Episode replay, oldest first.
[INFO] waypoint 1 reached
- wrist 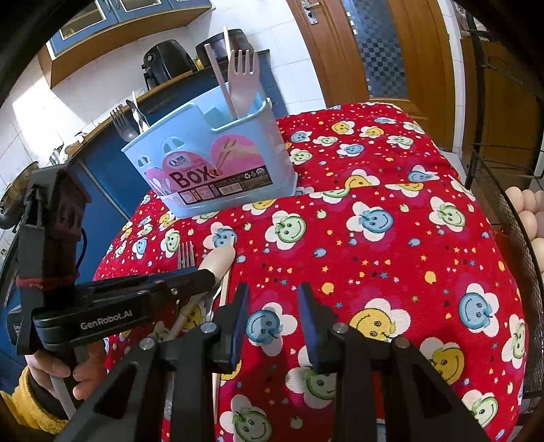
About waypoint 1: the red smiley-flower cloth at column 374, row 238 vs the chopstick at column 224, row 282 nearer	the red smiley-flower cloth
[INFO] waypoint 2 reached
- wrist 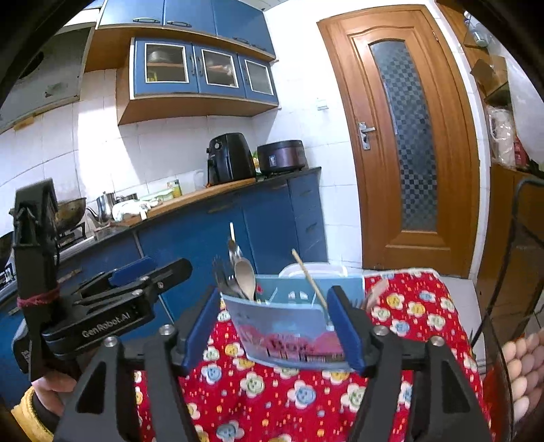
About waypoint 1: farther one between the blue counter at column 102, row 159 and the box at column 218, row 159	the blue counter
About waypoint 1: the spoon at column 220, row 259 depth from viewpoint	18.6 cm
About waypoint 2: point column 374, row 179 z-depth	121.6 cm
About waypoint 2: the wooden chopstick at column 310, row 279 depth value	28.1 cm
